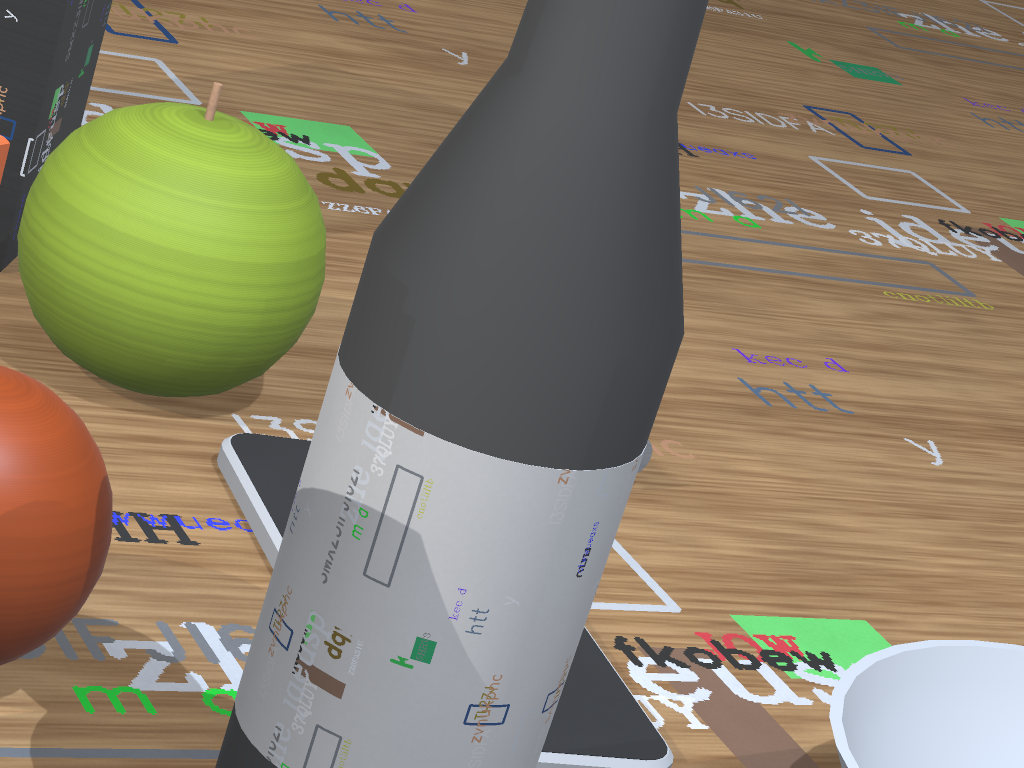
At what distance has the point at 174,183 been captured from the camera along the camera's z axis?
0.727 meters

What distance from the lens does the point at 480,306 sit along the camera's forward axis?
483 millimetres

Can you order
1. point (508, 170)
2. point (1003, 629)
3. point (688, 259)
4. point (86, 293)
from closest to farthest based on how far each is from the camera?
point (508, 170) < point (86, 293) < point (1003, 629) < point (688, 259)

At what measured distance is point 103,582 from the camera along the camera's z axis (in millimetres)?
657

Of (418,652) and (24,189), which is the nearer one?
(418,652)

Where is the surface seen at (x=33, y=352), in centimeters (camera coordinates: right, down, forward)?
(-13.3, -0.9, 77.2)

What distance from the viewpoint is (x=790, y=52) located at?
1415mm

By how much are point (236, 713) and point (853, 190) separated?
709 millimetres

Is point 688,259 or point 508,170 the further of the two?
point 688,259

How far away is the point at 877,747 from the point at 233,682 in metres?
0.152

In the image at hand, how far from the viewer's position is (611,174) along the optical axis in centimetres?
48.4

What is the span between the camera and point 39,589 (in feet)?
1.873

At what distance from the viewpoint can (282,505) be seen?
70.7 centimetres

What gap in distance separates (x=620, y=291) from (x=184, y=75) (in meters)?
0.600

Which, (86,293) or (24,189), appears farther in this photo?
(24,189)

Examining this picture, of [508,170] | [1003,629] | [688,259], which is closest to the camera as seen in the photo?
[508,170]

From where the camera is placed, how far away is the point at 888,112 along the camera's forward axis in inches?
53.36

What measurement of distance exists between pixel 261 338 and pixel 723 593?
144mm

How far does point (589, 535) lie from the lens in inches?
19.96

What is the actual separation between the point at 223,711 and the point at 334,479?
12.9cm

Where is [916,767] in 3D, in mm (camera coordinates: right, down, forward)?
(97, 92, 665)

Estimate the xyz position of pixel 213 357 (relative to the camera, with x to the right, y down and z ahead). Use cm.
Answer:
(-7.9, -0.7, 73.9)

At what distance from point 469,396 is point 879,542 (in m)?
0.364
